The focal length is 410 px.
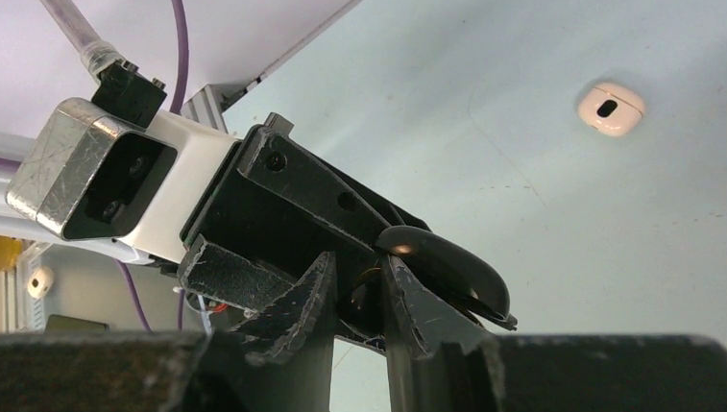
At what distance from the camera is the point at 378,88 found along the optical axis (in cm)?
54.2

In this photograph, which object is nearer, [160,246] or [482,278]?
[482,278]

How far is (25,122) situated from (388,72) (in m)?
0.551

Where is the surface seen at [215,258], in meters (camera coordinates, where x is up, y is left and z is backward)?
(-0.020, 0.056, -0.157)

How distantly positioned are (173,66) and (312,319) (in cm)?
66.9

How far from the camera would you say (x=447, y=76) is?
19.82 inches

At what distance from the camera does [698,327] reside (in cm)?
33.6

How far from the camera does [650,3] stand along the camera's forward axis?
0.425 metres

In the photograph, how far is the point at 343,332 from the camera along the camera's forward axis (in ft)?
0.531

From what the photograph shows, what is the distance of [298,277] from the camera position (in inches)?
6.65

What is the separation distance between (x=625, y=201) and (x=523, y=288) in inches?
4.88

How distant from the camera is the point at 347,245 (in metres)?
0.168

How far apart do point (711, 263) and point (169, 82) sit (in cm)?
72.4

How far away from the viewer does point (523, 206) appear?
1.387 ft

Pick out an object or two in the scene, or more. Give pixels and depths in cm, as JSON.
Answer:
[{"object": "cream-white earbud", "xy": [611, 109], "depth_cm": 39.2}]

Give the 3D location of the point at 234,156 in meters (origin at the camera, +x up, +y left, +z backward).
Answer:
(0.021, 0.054, -0.172)

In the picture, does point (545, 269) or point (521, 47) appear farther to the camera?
point (521, 47)

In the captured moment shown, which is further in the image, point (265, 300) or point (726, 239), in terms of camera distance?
point (726, 239)
